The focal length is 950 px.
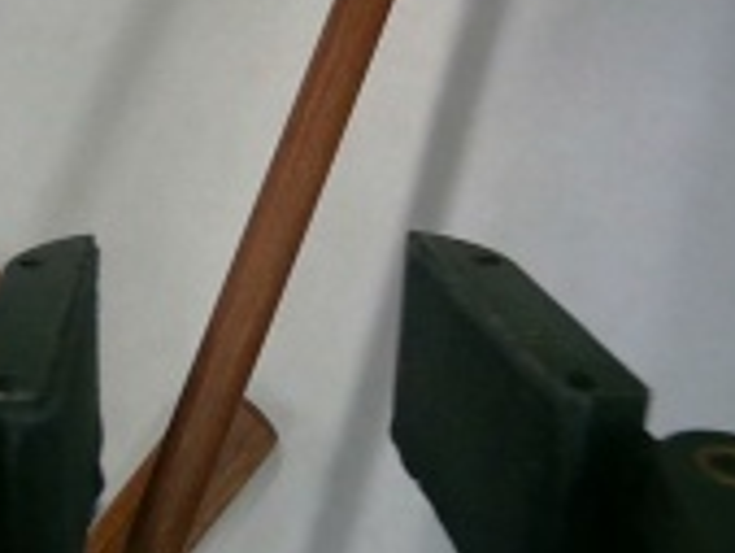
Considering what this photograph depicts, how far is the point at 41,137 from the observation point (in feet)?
0.579

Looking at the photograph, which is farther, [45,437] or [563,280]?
[563,280]

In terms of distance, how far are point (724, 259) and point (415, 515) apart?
7.5 centimetres

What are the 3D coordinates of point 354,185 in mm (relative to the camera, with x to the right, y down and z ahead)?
(-3, -18, 184)

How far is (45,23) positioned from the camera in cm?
18.1

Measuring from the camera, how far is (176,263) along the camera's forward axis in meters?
0.175

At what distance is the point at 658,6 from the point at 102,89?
0.112 metres

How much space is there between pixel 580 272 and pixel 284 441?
0.063 metres

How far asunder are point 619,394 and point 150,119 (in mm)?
127

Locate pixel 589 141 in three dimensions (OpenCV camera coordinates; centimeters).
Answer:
(4.1, -2.6, 19.3)

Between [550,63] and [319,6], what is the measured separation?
0.153ft

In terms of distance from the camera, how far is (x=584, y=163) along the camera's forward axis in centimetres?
19.1

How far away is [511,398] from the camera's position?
0.081 metres

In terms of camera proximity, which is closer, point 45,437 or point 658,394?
point 45,437

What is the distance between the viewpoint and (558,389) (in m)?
0.076

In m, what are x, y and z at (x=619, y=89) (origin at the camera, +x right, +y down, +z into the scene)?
(0.047, -0.037, 0.196)

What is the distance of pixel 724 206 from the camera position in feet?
0.635

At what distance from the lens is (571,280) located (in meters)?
0.186

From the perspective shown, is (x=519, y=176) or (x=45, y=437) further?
(x=519, y=176)

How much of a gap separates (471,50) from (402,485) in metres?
0.085

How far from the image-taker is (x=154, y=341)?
172mm
